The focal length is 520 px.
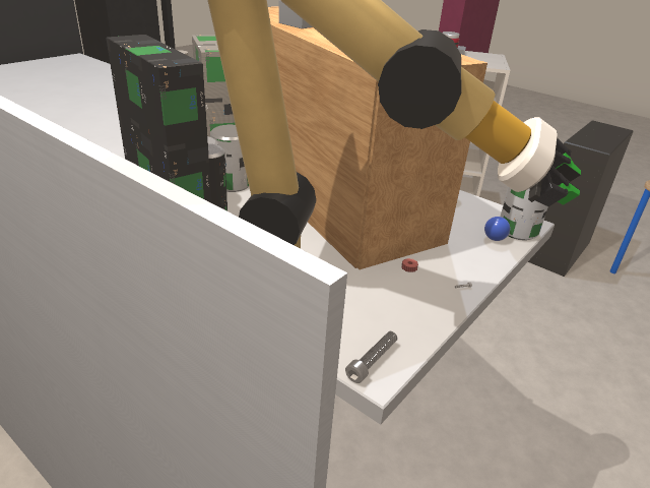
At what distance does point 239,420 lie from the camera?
1.701 feet

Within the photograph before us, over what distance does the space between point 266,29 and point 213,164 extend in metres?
0.297

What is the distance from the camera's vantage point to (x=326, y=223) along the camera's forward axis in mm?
857

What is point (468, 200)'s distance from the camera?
102.7 cm

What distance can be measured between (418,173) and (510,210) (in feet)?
0.740

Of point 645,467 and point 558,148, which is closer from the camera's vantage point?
point 558,148

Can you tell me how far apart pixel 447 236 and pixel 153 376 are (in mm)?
511

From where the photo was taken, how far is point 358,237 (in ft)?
2.554

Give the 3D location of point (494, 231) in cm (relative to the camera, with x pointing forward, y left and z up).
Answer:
(87.9, -28.5, 2.1)

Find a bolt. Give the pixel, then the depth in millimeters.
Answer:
(369,358), 618 millimeters

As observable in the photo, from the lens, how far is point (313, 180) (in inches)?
34.00

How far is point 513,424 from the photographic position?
166.4 cm

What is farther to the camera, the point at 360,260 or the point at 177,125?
the point at 360,260

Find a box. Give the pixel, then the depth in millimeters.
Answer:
(161, 111), 675 millimeters

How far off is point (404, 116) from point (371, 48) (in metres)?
0.074

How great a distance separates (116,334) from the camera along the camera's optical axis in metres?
0.644

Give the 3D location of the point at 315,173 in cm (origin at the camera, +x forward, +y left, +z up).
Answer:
(85.2, 1.6, 11.5)

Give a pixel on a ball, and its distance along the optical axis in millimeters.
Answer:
(497,229), 876 millimeters

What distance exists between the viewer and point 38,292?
0.784 m
